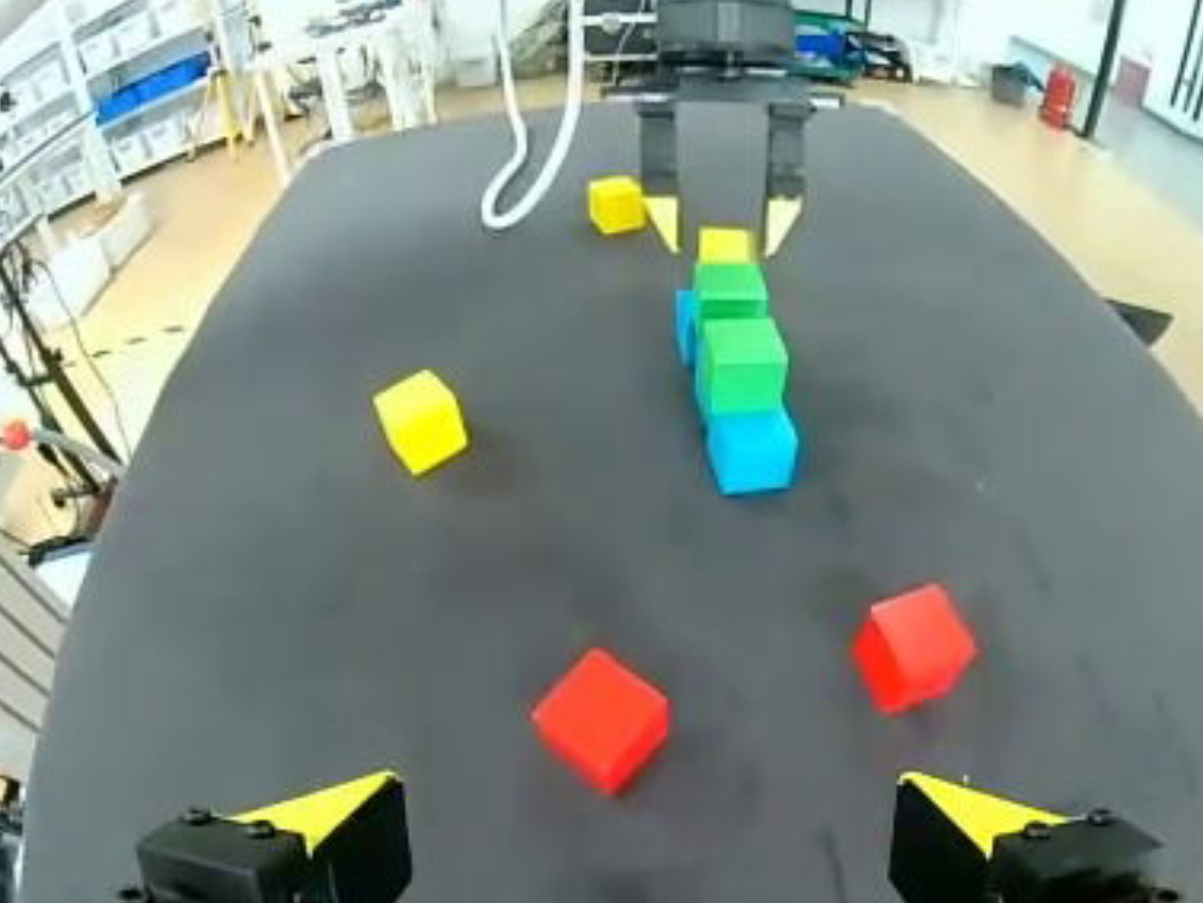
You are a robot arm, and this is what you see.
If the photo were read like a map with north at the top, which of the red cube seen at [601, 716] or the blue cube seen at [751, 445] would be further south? the red cube
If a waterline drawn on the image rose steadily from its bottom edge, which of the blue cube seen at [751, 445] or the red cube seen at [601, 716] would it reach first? the red cube
